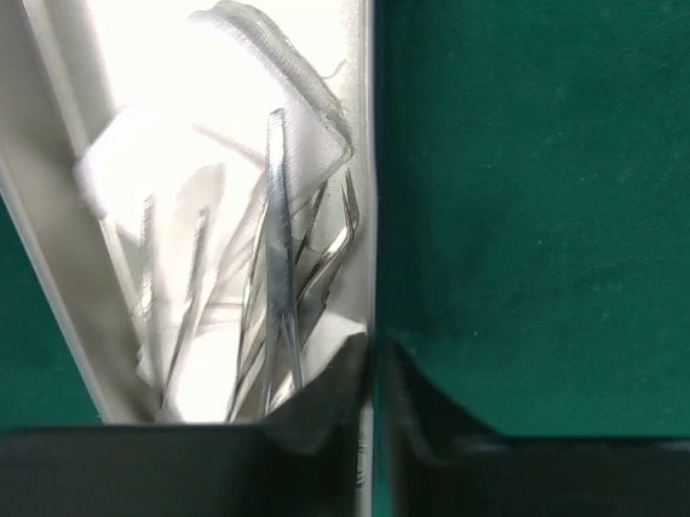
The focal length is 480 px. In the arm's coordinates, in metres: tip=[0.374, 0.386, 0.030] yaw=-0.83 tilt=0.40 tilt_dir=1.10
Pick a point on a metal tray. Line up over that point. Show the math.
Metal tray: pixel (64, 55)
Going straight down, the gripper lands at: (372, 343)
Error right in the picture ≈ -0.082 m
Error up in the picture ≈ 0.083 m
Picture right, in the arm's axes = (cos(yaw), sin(yaw)) = (cos(-0.83), sin(-0.83)) = (0.675, -0.738)
Picture up, in the arm's axes = (-sin(yaw), cos(yaw)) = (0.738, 0.675)
Move = error right * picture right + error up * picture up = -0.082 * (0.675, -0.738) + 0.083 * (0.738, 0.675) = (0.006, 0.117) m
Target = tip + move = (0.374, 0.386) + (0.006, 0.117) = (0.380, 0.503) m
Length of the move = sqrt(0.006^2 + 0.117^2) = 0.117 m
Lined up before moving (within 0.02 m)? 0.117 >= 0.02, so no
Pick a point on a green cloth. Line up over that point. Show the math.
Green cloth: pixel (567, 148)
Going straight down, the gripper lands at: (372, 343)
Error right in the picture ≈ 0.049 m
Error up in the picture ≈ 0.062 m
Picture right, in the arm's axes = (cos(yaw), sin(yaw)) = (cos(-0.83), sin(-0.83)) = (0.675, -0.738)
Picture up, in the arm's axes = (-sin(yaw), cos(yaw)) = (0.738, 0.675)
Move = error right * picture right + error up * picture up = 0.049 * (0.675, -0.738) + 0.062 * (0.738, 0.675) = (0.079, 0.006) m
Target = tip + move = (0.374, 0.386) + (0.079, 0.006) = (0.453, 0.392) m
Length of the move = sqrt(0.079^2 + 0.006^2) = 0.079 m
Lined up before moving (within 0.02 m)? 0.079 >= 0.02, so no
